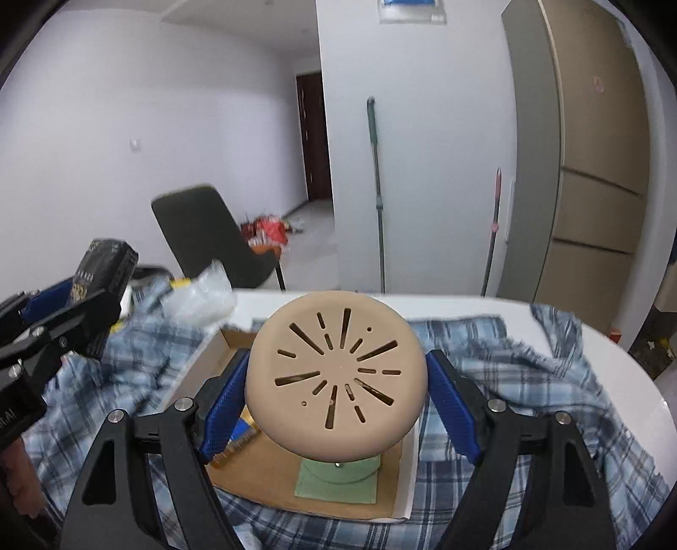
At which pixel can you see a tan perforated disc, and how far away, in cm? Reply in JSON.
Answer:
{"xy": [337, 377], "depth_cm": 10.2}

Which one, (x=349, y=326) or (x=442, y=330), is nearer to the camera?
(x=349, y=326)

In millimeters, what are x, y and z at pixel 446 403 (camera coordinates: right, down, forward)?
(42, 46, 86)

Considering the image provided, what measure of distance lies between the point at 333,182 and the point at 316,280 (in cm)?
90.2

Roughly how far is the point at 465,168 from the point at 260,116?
2570mm

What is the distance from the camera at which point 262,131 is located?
103.87 inches

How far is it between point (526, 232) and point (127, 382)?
1.342m

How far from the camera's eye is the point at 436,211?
1.205 m

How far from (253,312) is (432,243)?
3.641 ft

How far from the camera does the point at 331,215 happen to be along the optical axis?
3432 millimetres

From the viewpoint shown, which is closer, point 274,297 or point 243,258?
point 274,297

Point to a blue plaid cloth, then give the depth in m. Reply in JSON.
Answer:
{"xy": [508, 381], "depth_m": 0.225}

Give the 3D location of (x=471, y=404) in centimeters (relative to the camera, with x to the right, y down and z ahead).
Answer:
(4.6, 4.1, 7.3)

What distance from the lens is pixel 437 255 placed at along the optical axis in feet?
4.317

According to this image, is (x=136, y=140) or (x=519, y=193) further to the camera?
(x=136, y=140)

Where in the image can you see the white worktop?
[614, 368]

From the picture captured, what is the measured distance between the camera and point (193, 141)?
169.4 cm

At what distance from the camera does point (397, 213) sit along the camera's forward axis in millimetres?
1269

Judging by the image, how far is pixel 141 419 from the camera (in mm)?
61

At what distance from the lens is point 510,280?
1.103 metres
